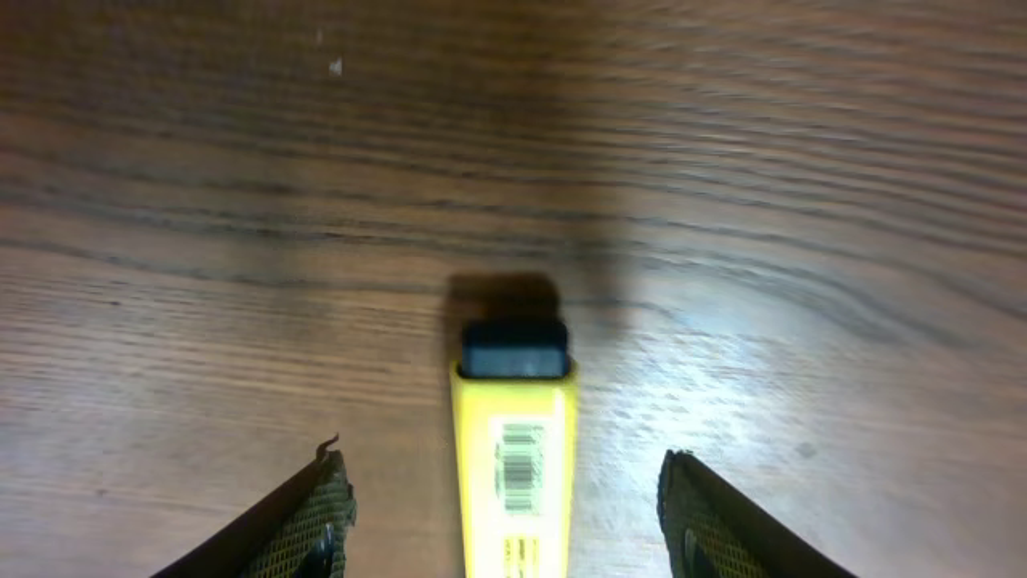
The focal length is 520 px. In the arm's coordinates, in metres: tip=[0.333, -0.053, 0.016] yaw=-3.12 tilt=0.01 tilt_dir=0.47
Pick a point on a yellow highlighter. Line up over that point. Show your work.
Yellow highlighter: at (511, 374)
Where the gripper would land: (508, 441)
Offset right in the image ≈ 0.000 m
Offset up in the image ≈ 0.014 m
Image right, in the arm's axes = (cos(yaw), sin(yaw)) = (cos(-3.12), sin(-3.12)) = (-1.000, -0.022)
Image up, in the arm's axes = (-sin(yaw), cos(yaw)) = (0.022, -1.000)
Move = offset right · image right + offset up · image up = 0.000 · (-1.000, -0.022) + 0.014 · (0.022, -1.000) = (0.000, -0.014) m
Goal = tip + move = (0.333, -0.053) + (0.000, -0.014) = (0.333, -0.067) m
Distance to move = √(0.000² + (-0.014)²) = 0.014 m
Lined up to begin with (within 0.02 m)? 0.014 < 0.02, so yes
